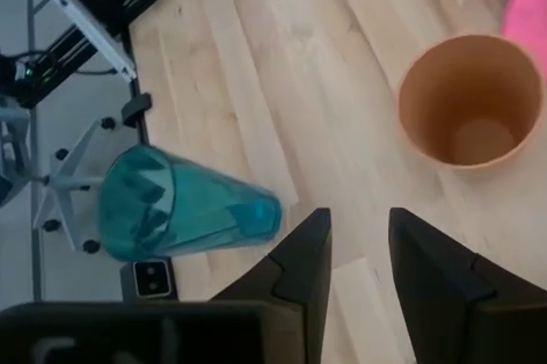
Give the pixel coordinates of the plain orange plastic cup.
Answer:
(471,100)
